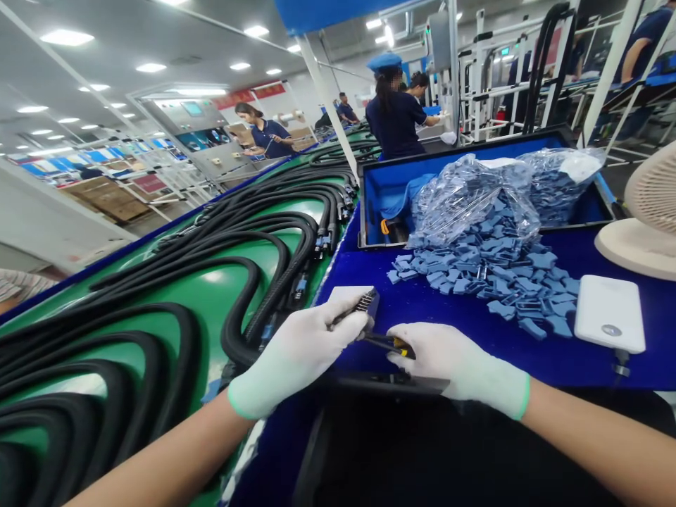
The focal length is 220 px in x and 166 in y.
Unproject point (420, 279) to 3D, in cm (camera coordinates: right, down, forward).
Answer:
(18.3, 7.9, 46.6)

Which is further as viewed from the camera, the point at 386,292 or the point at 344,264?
the point at 344,264

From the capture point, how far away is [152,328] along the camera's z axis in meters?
0.769

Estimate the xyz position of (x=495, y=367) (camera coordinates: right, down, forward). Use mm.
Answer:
(176, 171, 215)

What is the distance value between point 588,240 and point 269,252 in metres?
0.988

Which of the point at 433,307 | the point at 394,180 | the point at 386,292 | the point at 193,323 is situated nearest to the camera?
the point at 433,307

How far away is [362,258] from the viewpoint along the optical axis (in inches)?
23.58

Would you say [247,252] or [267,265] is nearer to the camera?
[267,265]

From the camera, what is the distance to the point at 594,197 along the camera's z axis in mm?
419

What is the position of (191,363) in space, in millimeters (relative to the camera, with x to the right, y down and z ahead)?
(-318, 331, 589)

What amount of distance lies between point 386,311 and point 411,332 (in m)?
0.169

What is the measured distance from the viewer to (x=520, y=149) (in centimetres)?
57.6

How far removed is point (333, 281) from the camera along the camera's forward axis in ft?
1.943

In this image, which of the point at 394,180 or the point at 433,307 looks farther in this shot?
the point at 394,180

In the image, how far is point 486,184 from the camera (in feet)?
1.405

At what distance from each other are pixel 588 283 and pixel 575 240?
0.253 m

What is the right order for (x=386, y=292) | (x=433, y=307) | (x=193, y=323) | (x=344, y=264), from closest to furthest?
1. (x=433, y=307)
2. (x=386, y=292)
3. (x=344, y=264)
4. (x=193, y=323)

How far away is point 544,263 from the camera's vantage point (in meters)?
0.341

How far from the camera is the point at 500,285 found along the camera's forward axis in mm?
340

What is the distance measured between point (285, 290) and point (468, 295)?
1.489 feet

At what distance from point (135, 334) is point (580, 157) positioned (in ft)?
4.300

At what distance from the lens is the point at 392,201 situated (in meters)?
0.823

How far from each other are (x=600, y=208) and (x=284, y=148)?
381.5 centimetres
